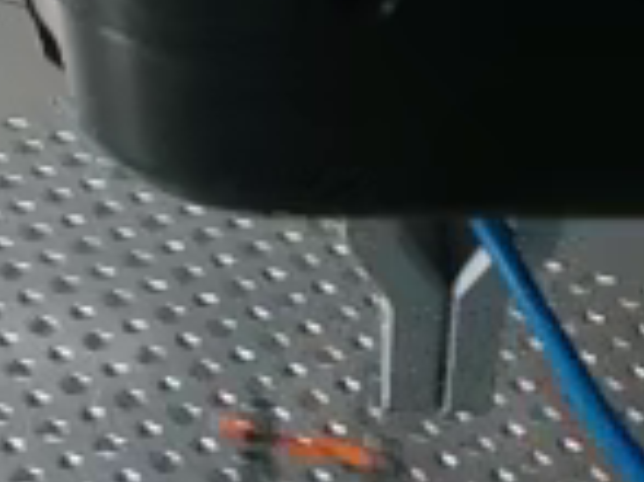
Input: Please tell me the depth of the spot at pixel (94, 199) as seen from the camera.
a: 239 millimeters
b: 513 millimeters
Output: b
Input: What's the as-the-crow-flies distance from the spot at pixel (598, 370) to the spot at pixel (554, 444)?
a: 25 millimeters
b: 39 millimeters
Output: b
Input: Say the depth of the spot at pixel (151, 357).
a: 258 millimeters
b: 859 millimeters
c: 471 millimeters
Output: c
